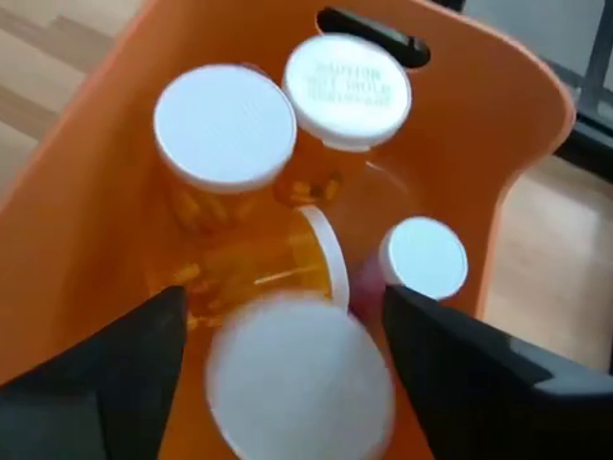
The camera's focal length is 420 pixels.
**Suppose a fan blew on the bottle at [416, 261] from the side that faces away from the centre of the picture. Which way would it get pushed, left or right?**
left

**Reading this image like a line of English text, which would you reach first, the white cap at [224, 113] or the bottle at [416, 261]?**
the white cap

